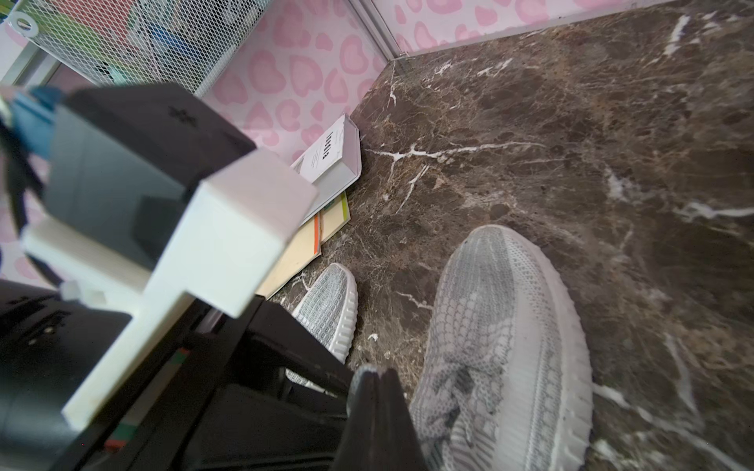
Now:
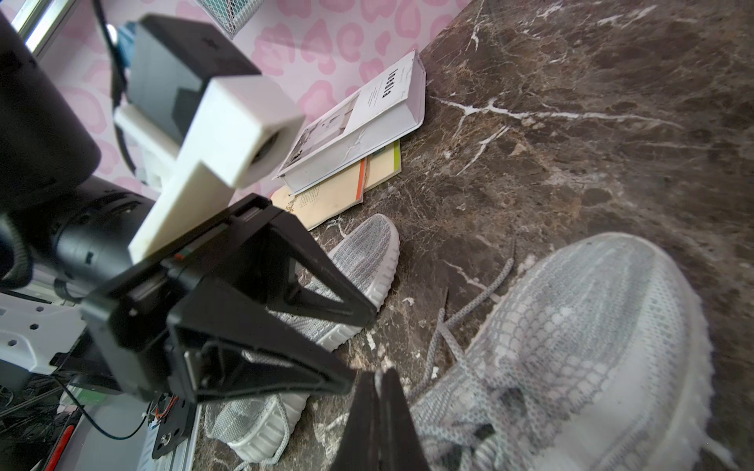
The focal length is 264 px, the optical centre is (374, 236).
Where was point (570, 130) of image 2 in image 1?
[472, 160]
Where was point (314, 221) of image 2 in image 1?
[280, 282]
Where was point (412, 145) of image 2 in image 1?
[356, 193]
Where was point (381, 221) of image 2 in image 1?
[337, 270]
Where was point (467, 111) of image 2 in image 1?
[395, 157]
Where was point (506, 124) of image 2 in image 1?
[426, 163]
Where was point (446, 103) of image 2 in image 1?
[378, 153]
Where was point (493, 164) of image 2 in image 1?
[422, 199]
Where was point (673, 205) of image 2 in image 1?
[550, 207]
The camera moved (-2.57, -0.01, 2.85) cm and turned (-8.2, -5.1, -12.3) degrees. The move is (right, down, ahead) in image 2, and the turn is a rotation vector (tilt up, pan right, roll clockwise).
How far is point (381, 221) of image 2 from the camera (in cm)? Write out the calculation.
In image 1: (337, 270)
Lens distortion: small
Corrected for the turn = (337, 270) rotated by (8.2, 5.1, 12.3) degrees = (358, 226)
Disparity in x = 358 - 381 = -23 px
Pixels from centre = 358 - 374 = -16 px
Depth = (focal length * move right - pixels from centre * move ahead) / disparity = (264 * (-2.57) - (-16) * 2.85) / (-23) = (-678.48 - (-45.6)) / (-23) = -632.88 / (-23) = 27.5 cm
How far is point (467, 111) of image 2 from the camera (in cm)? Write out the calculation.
In image 1: (395, 157)
Lens distortion: small, but non-square pixels can throw off triangulation
Estimated depth: about 33.8 cm
